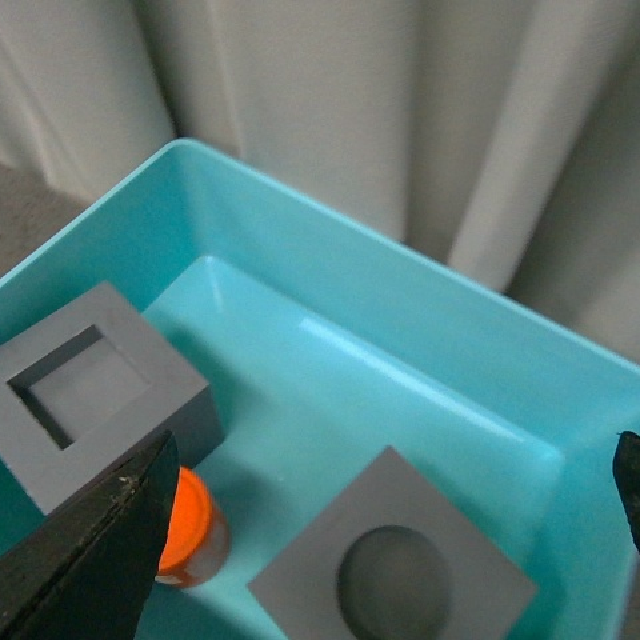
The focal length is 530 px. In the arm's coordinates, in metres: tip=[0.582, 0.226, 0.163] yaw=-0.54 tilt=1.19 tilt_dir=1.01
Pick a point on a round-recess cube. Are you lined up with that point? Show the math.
Round-recess cube: at (394, 579)
Where the gripper would land if it went straight down: (334, 603)
Offset right in the picture ≈ 0.026 m
Offset up in the picture ≈ 0.012 m
Picture right, in the arm's axes = (cos(yaw), sin(yaw)) = (cos(-0.54), sin(-0.54)) = (0.858, -0.514)
Picture up, in the arm's axes = (-sin(yaw), cos(yaw)) = (0.514, 0.858)
Move = offset right × picture right + offset up × picture up = 0.026 × (0.858, -0.514) + 0.012 × (0.514, 0.858) = (0.028, -0.003) m
Target = tip + move = (0.582, 0.226) + (0.028, -0.003) = (0.610, 0.223) m
Distance to move = √(0.028² + (-0.003)²) = 0.028 m
Lined up (within 0.02 m)? 0.028 ≥ 0.02, so no
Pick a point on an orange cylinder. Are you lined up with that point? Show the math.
Orange cylinder: at (190, 520)
Where the gripper would land if it went straight down: (334, 603)
Offset right in the picture ≈ -0.063 m
Offset up in the picture ≈ 0.030 m
Picture right, in the arm's axes = (cos(yaw), sin(yaw)) = (cos(-0.54), sin(-0.54)) = (0.858, -0.514)
Picture up, in the arm's axes = (-sin(yaw), cos(yaw)) = (0.514, 0.858)
Move = offset right × picture right + offset up × picture up = -0.063 × (0.858, -0.514) + 0.030 × (0.514, 0.858) = (-0.039, 0.058) m
Target = tip + move = (0.582, 0.226) + (-0.039, 0.058) = (0.543, 0.284) m
Distance to move = √((-0.039)² + 0.058²) = 0.070 m
Lined up (within 0.02 m)? 0.070 ≥ 0.02, so no
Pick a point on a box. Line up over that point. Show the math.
Box: at (316, 252)
Where the gripper would land if it went straight down: (334, 603)
Offset right in the picture ≈ -0.016 m
Offset up in the picture ≈ 0.197 m
Picture right, in the arm's axes = (cos(yaw), sin(yaw)) = (cos(-0.54), sin(-0.54)) = (0.858, -0.514)
Picture up, in the arm's axes = (-sin(yaw), cos(yaw)) = (0.514, 0.858)
Move = offset right × picture right + offset up × picture up = -0.016 × (0.858, -0.514) + 0.197 × (0.514, 0.858) = (0.088, 0.177) m
Target = tip + move = (0.582, 0.226) + (0.088, 0.177) = (0.670, 0.403) m
Distance to move = √(0.088² + 0.177²) = 0.198 m
Lined up before moving (within 0.02 m)? 0.198 ≥ 0.02, so no
